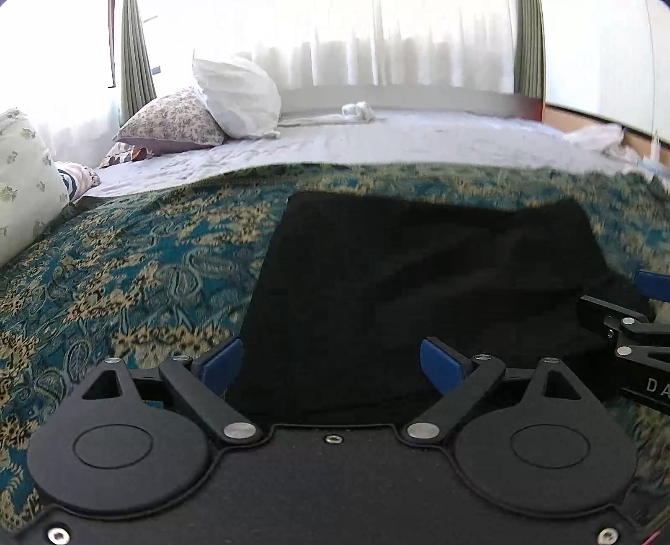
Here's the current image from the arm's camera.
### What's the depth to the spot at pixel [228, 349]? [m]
0.117 meters

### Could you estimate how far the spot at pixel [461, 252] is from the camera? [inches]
9.7 inches

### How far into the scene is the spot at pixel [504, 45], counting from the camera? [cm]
121.2 centimeters

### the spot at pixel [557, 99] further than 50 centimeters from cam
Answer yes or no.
Yes

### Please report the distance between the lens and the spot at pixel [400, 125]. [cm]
99.2 centimeters

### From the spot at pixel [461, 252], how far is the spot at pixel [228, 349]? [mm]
202 millimeters

